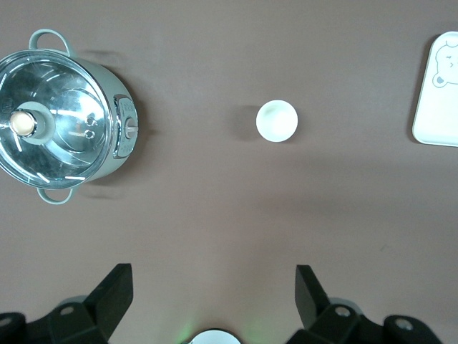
Please tell me how far I should go up or down in the tool frame to center on the cup. Use millimeters. Leave out the unit. Positive means down.
-133

What is the lateral distance, with direction, from the gripper tips to the cup? Use millimeters. Leave out the unit. Count right as positive.
97

Please estimate how far the cup lies ahead of the gripper tips along its pointing axis. Use millimeters. Leave out the unit.
378

